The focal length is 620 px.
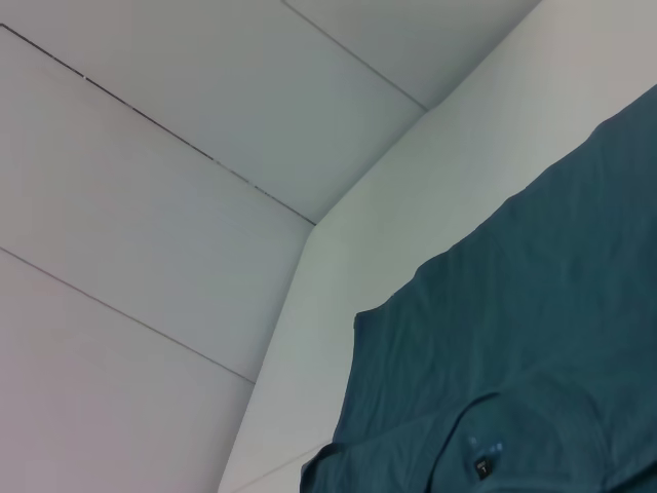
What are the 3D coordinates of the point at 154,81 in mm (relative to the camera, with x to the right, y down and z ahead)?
(-320, -300, 1118)

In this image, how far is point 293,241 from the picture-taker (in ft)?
4.25

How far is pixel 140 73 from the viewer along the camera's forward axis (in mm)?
1109

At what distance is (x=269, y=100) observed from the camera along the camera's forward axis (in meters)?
1.11

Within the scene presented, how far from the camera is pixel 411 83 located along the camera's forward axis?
1056 millimetres

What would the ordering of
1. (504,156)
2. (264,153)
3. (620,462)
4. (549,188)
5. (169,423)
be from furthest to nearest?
(264,153), (169,423), (504,156), (549,188), (620,462)

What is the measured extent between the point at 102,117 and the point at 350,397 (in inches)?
29.34

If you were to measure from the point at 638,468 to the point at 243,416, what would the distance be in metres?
0.80

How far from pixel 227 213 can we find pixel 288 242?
0.473ft

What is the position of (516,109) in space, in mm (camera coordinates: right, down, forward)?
(219, -168, 748)

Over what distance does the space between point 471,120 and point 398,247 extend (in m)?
0.20

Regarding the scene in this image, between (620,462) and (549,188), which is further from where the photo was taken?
(549,188)

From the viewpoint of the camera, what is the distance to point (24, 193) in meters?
1.03

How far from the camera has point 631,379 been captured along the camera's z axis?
374mm

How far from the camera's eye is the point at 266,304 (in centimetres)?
120.9

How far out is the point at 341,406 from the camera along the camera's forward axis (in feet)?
2.37

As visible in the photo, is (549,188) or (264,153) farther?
(264,153)

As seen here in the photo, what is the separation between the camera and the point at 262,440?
35.71 inches

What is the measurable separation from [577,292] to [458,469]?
0.16 m

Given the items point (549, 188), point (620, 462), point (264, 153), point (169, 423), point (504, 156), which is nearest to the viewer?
point (620, 462)

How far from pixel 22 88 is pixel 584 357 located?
1.03 m

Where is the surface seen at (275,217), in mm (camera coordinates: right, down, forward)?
(-121, -67, 1287)

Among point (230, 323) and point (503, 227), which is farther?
point (230, 323)
